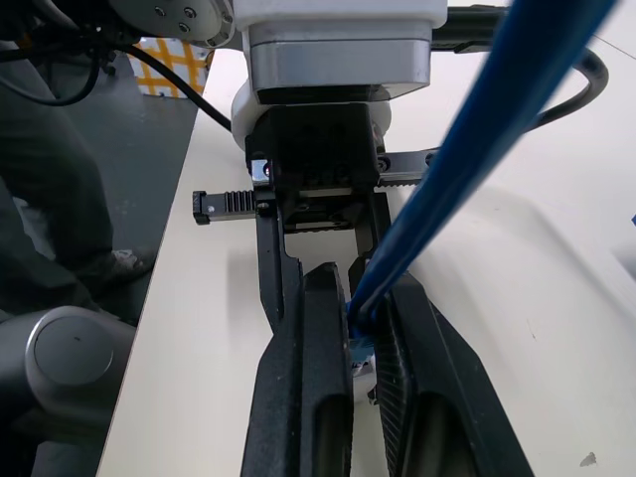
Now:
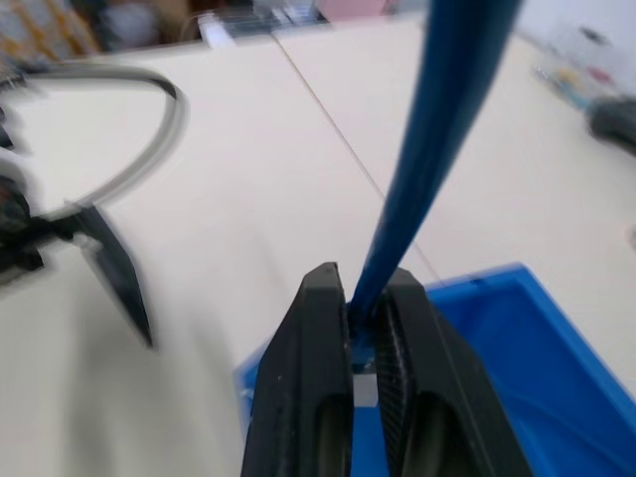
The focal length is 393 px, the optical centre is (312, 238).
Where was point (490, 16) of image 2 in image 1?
on the gripper
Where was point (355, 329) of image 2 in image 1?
on the gripper
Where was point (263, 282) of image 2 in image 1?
[551, 163]
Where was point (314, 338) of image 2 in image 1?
on the gripper
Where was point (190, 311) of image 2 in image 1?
hidden
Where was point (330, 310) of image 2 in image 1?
on the gripper
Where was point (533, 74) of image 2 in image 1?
out of view
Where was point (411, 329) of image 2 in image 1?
on the gripper
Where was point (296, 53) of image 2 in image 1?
out of view
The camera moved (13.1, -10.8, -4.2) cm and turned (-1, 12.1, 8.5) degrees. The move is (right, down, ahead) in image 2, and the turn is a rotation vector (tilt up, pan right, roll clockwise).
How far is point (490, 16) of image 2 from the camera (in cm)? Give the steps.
Match in image 1: it moves with the camera, so can't triangulate
Estimated depth ≈ 3.9 cm
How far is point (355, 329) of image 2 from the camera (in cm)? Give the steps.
Match in image 1: it moves with the camera, so can't triangulate
Estimated depth ≈ 8.4 cm
